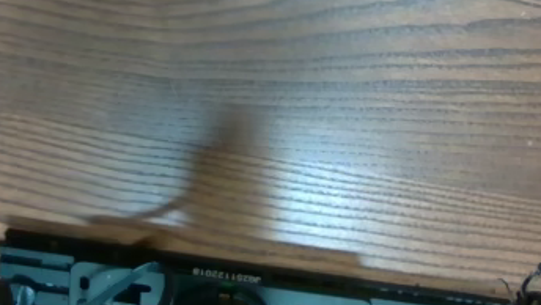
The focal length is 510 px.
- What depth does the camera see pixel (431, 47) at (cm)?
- 29.7 centimeters from the camera.
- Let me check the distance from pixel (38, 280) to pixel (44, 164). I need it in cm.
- Close to 8.0 centimeters.
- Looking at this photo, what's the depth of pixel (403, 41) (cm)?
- Around 29.5 centimeters.
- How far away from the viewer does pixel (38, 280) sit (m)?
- Close to 0.343 meters.
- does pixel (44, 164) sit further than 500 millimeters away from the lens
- nope
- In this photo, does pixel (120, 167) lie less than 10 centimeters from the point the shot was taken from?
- nope
